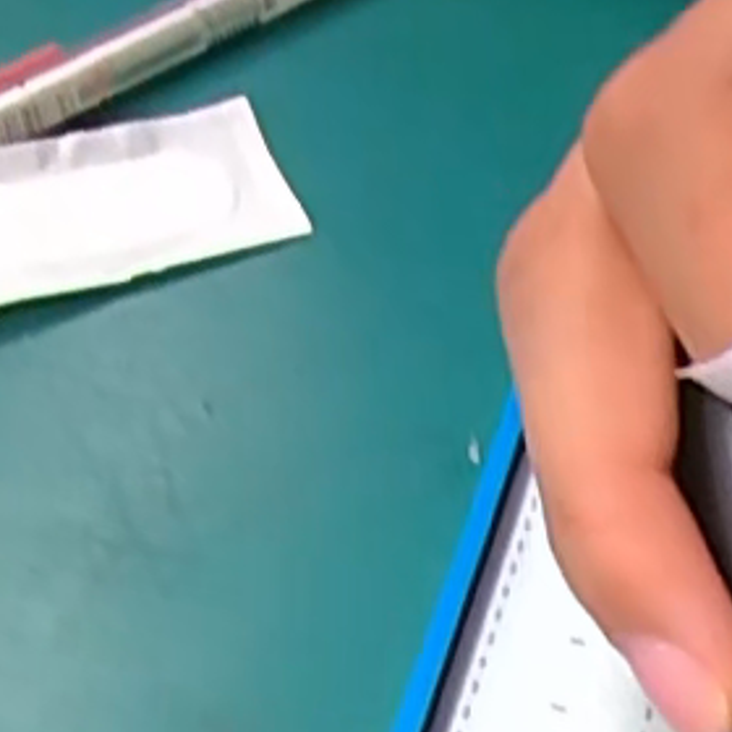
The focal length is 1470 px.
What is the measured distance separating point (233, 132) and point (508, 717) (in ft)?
0.36

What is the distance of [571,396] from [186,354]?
8.8 centimetres

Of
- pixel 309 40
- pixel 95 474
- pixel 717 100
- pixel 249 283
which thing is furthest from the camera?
pixel 309 40

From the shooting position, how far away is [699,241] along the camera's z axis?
0.442 ft

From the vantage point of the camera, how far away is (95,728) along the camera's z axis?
7.21 inches

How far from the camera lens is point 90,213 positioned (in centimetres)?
23.8

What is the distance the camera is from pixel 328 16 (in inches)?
10.48

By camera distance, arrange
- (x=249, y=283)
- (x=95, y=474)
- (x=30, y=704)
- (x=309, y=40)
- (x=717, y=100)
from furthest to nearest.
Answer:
(x=309, y=40), (x=249, y=283), (x=95, y=474), (x=30, y=704), (x=717, y=100)

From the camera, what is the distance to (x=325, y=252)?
0.771ft

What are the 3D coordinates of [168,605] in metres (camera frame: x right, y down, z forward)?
(-0.026, 0.032, 0.195)

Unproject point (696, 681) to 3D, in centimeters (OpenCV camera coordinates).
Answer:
(3.2, 3.0, 13.8)

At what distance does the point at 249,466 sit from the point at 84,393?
2.7cm

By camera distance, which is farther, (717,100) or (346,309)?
(346,309)

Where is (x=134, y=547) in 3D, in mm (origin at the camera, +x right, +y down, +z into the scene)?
(-32, 25, 200)

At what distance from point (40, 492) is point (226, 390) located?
0.03m

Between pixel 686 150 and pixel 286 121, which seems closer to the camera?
pixel 686 150

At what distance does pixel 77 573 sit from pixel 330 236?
0.07m

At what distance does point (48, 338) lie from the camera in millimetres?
222

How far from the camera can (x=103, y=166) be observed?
23.9 centimetres

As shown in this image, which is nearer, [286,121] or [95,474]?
[95,474]

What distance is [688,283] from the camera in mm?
137

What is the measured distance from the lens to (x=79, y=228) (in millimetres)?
237
